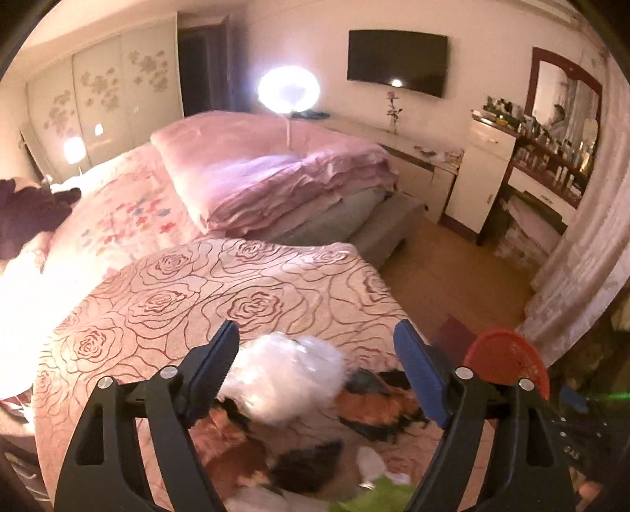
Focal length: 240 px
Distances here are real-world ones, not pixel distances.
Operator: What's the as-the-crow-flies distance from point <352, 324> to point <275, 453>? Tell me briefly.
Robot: Straight line: 17.8 centimeters.
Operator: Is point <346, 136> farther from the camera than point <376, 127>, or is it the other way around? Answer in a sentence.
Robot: My answer is point <376, 127>.
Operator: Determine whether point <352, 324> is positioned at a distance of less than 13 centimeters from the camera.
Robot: no
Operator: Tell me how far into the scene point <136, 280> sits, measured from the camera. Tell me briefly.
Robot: 34.1 centimeters.
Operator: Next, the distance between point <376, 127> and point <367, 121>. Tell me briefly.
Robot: Just about 11.8 centimeters.
